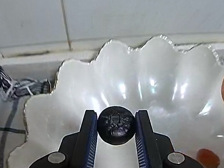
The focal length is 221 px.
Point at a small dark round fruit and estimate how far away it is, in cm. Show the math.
Location: (116, 125)
Edges: (116, 106), (116, 145)
Apparent size = 145 - 106 = 39 px
Real size ≈ 2.1 cm
Distance from the camera = focal length × real size / apparent size = 221 × 2.1 / 39 = 11.9 cm
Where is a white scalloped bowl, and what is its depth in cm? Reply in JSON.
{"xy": [154, 67], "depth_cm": 27.7}
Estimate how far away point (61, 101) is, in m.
0.225
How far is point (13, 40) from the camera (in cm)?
27.6
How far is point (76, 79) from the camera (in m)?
0.241
